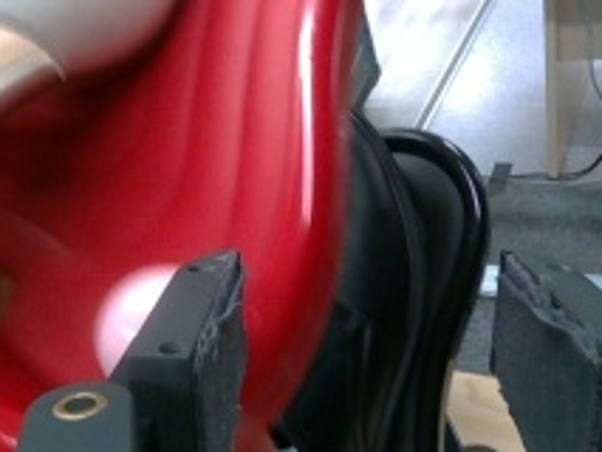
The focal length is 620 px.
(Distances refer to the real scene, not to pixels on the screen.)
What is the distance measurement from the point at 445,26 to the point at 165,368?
263.6 cm

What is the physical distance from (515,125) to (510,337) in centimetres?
192.3

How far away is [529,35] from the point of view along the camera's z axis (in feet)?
7.45

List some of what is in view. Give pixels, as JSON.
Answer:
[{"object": "pink knob", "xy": [134, 312]}]

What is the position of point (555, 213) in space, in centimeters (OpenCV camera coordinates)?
(65.6, -3.2, 156.5)

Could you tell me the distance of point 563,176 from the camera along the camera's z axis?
1.66m

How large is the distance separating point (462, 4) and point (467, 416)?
2.46m

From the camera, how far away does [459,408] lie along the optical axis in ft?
1.55

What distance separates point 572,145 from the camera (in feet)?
5.72

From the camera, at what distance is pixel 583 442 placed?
73 millimetres

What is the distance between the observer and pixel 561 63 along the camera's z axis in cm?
153.4

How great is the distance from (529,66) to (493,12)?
488 millimetres

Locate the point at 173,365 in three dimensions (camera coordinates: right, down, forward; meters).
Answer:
(-0.015, 0.016, 0.071)

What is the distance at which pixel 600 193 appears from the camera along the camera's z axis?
1.57m

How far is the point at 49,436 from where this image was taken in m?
0.06
